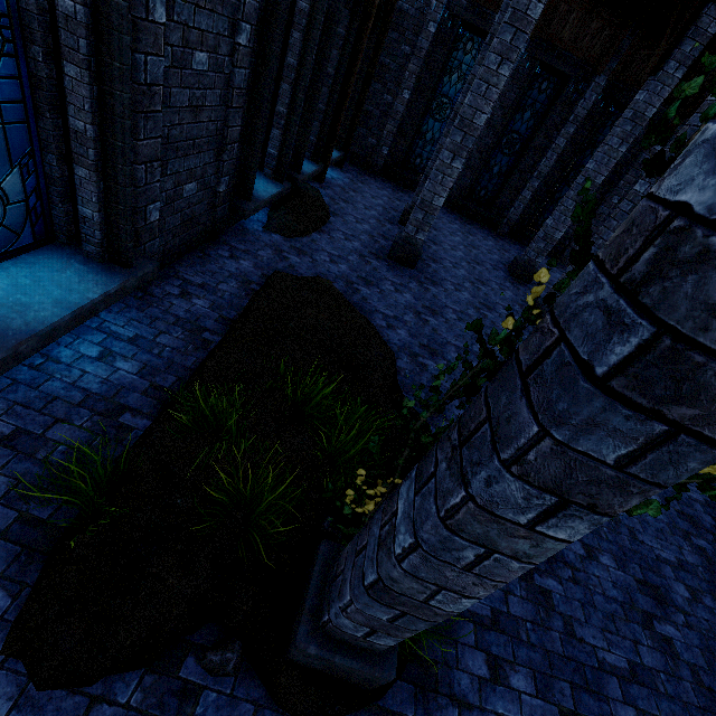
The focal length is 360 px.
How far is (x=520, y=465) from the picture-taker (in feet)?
3.68

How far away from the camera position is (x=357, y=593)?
193 centimetres

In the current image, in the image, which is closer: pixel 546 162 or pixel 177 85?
pixel 177 85

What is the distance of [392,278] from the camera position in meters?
8.04

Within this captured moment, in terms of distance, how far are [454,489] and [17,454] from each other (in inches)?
136

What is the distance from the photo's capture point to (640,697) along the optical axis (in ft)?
10.8

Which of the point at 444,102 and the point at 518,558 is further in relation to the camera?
the point at 444,102

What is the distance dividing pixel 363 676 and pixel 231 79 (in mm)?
6654

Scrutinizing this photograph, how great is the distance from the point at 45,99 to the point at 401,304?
18.4 ft

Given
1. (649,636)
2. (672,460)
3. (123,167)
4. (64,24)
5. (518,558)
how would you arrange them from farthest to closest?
1. (649,636)
2. (123,167)
3. (64,24)
4. (518,558)
5. (672,460)

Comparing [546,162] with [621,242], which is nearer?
[621,242]

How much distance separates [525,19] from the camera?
6043 millimetres

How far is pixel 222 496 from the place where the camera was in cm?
307

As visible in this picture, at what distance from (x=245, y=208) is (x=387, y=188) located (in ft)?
30.3

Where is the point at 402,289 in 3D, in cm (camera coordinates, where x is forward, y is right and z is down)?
(781, 96, -150)

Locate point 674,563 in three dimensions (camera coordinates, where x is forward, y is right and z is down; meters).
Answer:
(4.73, 4.17, 2.71)

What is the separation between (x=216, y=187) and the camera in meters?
5.77

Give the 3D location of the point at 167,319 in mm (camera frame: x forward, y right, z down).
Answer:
(4559, -2429, -491)

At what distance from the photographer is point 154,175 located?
4.12 metres

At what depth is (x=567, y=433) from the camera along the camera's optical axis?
3.29 ft

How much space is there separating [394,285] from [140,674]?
6.92m

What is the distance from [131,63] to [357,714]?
18.4 feet

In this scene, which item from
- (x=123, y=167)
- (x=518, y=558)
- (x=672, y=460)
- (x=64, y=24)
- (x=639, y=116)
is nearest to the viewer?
(x=672, y=460)
